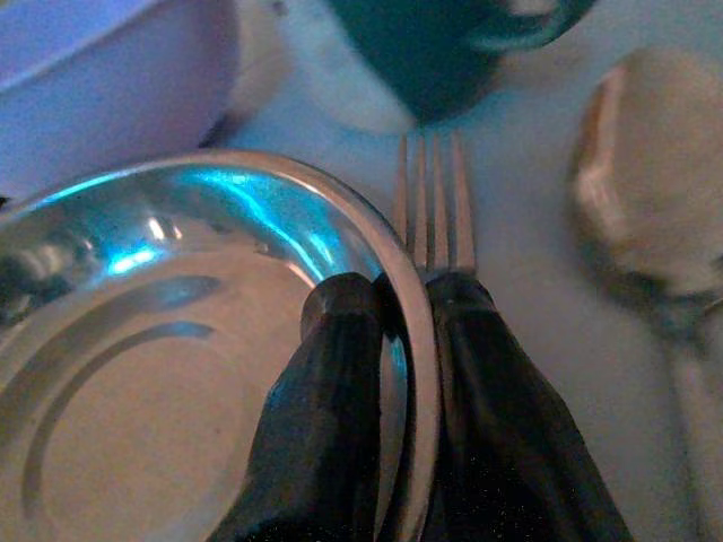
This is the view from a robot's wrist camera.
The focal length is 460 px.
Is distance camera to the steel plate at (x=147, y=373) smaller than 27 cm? yes
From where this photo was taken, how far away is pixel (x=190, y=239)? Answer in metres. Somewhere near 0.139 m.
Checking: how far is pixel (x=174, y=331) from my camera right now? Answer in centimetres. Roughly 13.0 cm.
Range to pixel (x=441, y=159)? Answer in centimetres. It's 15.3 cm away.
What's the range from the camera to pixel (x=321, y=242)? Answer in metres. The depth is 0.116 m.
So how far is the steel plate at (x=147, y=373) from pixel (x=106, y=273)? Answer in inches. Roughly 1.6 in.
